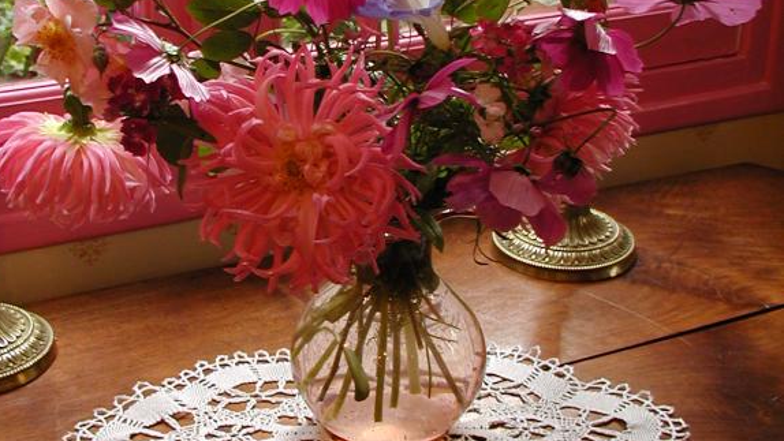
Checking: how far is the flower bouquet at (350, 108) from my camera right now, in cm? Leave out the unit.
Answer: 109.7
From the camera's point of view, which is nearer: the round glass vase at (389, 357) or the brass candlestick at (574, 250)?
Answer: round glass vase
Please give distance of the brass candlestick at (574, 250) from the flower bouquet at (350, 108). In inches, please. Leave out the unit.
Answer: 21.0
